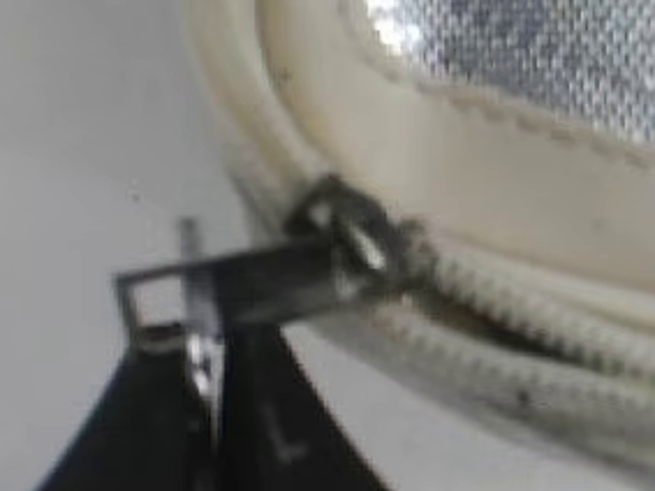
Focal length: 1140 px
From the viewpoint of this photo, pixel x=424, y=49 is 9.9cm away.
The z-distance from the camera to pixel x=195, y=195 is 23.4cm.
The estimated depth of pixel x=369, y=489 from the camera is 9.0cm.
The real-world distance between pixel x=195, y=195 and pixel x=84, y=443 is approximately 14.4cm.
As the crow flies, pixel x=369, y=489 to pixel x=424, y=49 is 3.7cm.
Pixel x=218, y=112 has a depth from the camera of 10.0cm.
